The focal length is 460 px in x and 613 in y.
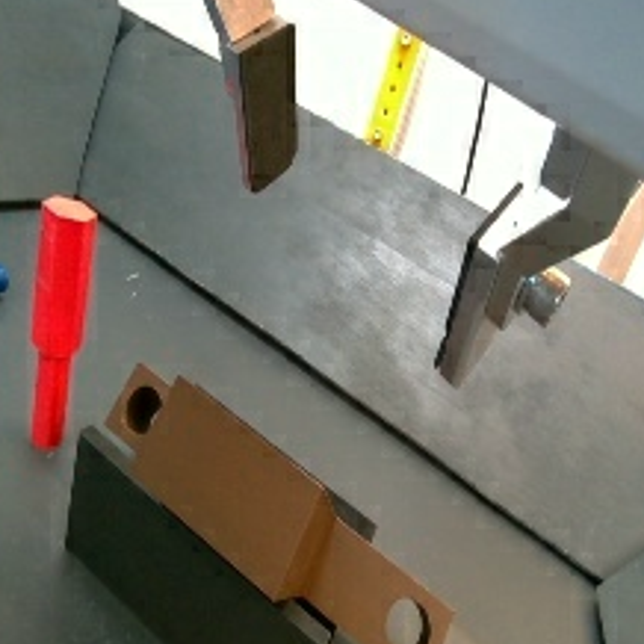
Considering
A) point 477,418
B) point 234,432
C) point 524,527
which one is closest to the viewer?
point 234,432

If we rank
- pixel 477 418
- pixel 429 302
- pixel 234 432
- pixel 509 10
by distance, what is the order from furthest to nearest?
1. pixel 429 302
2. pixel 477 418
3. pixel 234 432
4. pixel 509 10

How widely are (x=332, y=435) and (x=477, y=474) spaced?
12.1cm

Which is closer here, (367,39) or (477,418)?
(477,418)

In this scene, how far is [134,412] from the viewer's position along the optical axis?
0.240m

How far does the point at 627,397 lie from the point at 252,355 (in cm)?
31.8

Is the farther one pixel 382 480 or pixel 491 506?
pixel 491 506

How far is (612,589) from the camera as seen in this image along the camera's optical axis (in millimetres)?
314

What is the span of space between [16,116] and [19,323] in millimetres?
212

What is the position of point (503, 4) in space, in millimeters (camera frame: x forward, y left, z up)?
(63, -25, 32)

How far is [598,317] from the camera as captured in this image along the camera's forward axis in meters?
0.406

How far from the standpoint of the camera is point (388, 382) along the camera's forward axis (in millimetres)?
400

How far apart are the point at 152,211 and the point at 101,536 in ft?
1.089

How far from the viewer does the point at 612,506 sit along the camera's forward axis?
35.4 centimetres

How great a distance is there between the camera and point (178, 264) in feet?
1.501

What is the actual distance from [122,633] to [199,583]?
0.042m

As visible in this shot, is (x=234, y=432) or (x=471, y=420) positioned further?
(x=471, y=420)

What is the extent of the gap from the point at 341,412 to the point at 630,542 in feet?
0.771

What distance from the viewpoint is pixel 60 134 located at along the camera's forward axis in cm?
47.9

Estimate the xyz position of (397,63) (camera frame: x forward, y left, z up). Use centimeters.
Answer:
(51.8, -8.4, 21.5)

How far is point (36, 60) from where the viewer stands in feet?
1.532

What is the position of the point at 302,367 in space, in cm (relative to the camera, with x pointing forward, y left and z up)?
(41.8, 1.7, -3.1)

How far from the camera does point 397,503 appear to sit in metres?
0.324
